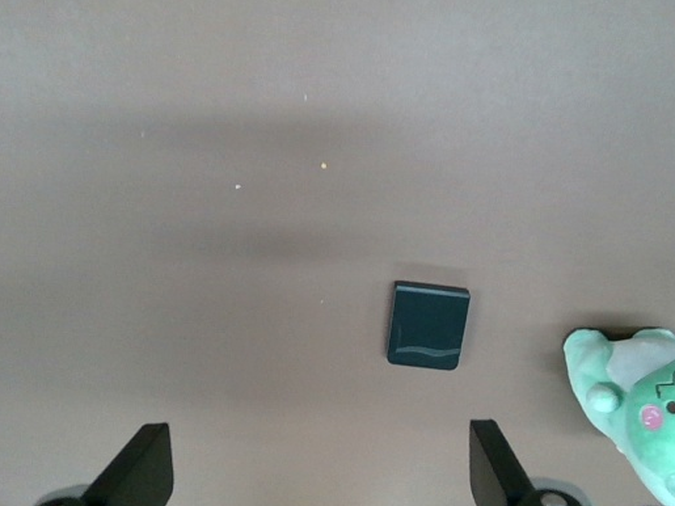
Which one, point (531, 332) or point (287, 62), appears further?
point (531, 332)

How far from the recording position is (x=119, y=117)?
0.464m

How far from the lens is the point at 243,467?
57.4 centimetres

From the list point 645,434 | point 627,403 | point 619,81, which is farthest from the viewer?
point 619,81

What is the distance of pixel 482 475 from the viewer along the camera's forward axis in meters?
0.134

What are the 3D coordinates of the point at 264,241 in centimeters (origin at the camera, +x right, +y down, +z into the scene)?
(-7.0, -1.1, 48.9)

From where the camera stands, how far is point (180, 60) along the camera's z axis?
443mm

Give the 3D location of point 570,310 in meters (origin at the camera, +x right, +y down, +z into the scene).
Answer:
(0.225, 0.055, 0.481)

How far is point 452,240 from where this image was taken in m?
0.471

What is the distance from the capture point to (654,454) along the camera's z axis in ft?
1.138

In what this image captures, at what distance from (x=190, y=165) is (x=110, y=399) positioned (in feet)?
0.918

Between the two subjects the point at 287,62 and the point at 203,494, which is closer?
the point at 287,62

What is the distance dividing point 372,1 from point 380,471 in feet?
1.547

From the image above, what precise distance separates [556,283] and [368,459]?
10.80 inches

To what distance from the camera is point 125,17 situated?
1.431 feet

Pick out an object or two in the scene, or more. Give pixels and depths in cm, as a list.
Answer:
- green plush toy (673, 421): 33.8 cm

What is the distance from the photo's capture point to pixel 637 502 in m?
0.543

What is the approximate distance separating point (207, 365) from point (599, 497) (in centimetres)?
44.9
